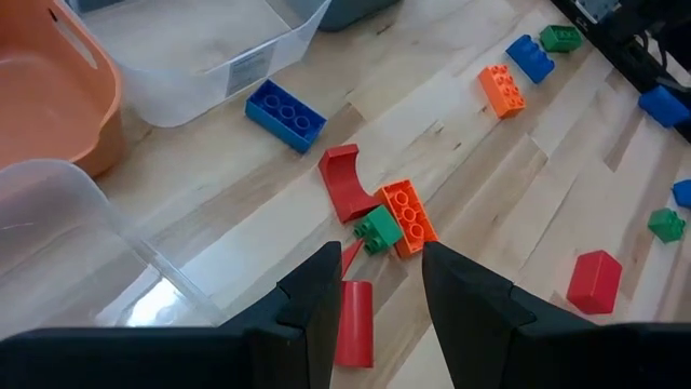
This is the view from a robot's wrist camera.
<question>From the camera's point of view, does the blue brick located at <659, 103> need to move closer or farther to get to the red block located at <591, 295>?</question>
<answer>Closer.</answer>
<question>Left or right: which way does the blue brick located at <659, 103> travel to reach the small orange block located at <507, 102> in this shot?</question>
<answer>Left.</answer>
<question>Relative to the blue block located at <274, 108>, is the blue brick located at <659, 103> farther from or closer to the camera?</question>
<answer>Farther.</answer>
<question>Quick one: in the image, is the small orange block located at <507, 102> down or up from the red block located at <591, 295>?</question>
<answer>Up.</answer>
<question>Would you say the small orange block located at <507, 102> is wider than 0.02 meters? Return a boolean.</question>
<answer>True</answer>
